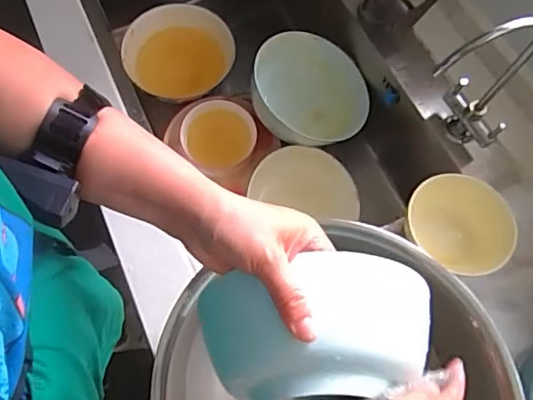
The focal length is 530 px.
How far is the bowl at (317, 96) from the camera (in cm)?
85.5
